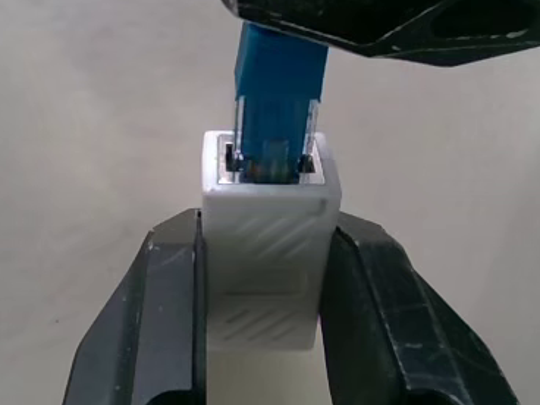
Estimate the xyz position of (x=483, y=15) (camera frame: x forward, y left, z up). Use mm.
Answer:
(67, -24, 21)

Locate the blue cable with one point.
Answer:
(278, 85)

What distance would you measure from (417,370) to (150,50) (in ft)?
0.30

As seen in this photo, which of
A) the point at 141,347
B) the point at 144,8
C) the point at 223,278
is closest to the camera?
the point at 141,347

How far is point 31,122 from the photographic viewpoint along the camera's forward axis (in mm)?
104

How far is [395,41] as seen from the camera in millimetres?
68

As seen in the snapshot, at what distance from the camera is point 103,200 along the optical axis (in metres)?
0.11

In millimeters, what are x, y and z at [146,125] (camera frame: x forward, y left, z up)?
(119, 26, 16)

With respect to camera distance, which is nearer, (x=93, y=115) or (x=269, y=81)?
(x=269, y=81)

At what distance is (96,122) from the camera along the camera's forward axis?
11.2 centimetres

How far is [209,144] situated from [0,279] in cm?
4.2

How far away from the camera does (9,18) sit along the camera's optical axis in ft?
0.36

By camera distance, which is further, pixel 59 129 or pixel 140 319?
pixel 59 129

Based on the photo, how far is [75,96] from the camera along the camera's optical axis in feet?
0.36

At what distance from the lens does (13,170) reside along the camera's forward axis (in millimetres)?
99

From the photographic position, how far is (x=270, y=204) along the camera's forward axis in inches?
3.31

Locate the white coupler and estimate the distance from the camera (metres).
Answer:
(270, 241), 0.088 metres
